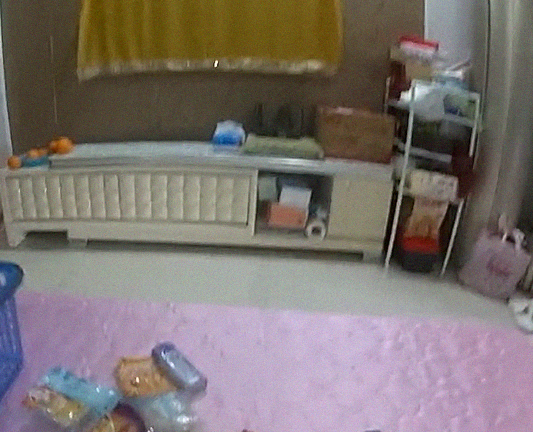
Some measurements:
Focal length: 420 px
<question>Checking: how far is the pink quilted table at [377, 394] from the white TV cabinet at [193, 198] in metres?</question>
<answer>about 1.30 metres</answer>
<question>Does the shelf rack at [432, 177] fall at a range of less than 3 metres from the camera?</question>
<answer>yes</answer>
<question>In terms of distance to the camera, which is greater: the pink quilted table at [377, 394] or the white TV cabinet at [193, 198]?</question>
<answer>the white TV cabinet</answer>
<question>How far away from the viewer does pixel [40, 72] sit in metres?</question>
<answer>about 1.71 metres</answer>
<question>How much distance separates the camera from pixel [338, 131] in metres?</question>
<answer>about 1.66 metres</answer>
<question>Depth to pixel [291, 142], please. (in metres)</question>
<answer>about 1.68 metres</answer>
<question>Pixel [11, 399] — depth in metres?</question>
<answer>about 0.35 metres</answer>
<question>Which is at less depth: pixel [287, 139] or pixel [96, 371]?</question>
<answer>pixel [96, 371]</answer>
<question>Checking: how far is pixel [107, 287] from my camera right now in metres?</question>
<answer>about 1.37 metres</answer>
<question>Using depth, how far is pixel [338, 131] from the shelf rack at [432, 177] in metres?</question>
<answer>about 0.41 metres</answer>
